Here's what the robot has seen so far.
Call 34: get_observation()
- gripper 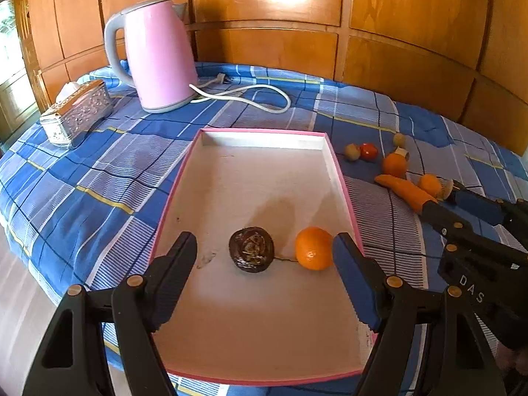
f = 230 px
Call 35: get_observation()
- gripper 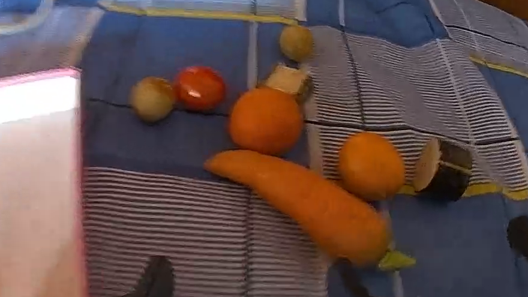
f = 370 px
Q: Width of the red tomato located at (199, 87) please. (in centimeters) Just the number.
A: 3.2
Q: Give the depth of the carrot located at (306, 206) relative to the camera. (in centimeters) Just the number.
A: 17.7
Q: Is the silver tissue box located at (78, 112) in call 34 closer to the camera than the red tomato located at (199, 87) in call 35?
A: no
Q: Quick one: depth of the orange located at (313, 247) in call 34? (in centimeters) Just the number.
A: 18.2
